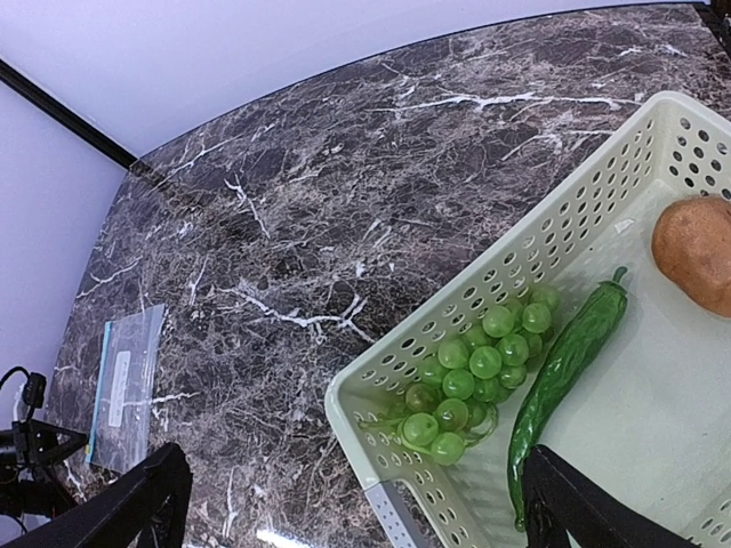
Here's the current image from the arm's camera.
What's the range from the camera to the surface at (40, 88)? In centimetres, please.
About 62.5 cm.

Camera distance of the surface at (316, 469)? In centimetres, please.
It's roughly 28.4 cm from the lens.

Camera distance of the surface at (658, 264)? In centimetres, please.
20.0 cm or so.

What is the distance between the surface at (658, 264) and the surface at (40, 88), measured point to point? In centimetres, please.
Around 109.6 cm, point to point.

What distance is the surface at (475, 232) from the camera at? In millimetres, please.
Estimated at 301 mm.

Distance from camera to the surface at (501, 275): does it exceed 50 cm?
No.

